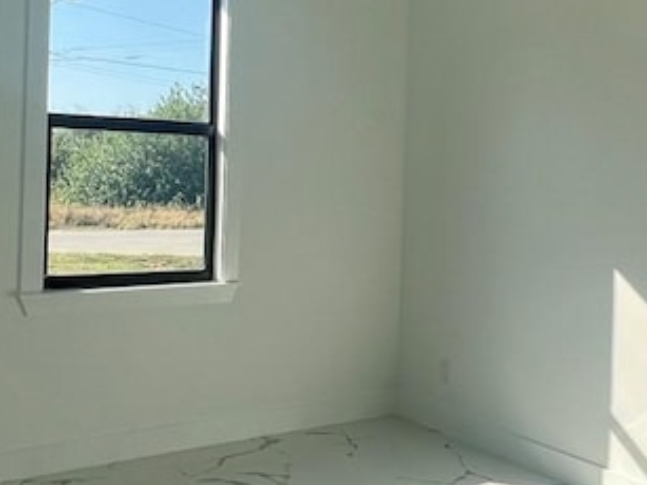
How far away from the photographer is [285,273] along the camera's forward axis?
415 centimetres

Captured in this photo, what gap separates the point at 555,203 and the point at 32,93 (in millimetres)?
2283

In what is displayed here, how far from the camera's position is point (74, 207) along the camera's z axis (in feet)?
12.1

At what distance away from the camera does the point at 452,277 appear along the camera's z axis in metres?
4.17

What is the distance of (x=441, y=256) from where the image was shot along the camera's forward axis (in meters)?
4.22

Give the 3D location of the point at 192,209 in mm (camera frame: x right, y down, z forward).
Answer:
(-620, -162, 3966)

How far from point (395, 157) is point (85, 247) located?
65.7 inches

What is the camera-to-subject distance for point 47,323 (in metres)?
3.59

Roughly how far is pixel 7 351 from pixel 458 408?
2.11 m

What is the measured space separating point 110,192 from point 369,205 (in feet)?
4.44

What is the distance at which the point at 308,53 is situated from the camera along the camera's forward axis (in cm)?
408

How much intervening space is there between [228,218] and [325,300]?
710mm

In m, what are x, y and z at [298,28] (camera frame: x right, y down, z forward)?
(-0.13, -1.07, 4.04)

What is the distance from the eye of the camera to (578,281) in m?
3.49

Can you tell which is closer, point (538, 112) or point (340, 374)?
point (538, 112)

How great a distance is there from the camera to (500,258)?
12.7ft

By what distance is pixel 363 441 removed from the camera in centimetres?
406

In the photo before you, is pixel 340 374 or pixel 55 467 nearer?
pixel 55 467

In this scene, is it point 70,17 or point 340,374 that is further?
point 340,374

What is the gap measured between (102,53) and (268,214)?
3.54ft

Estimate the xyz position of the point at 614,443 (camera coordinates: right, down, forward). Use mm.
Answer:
(1197, 823, 3376)
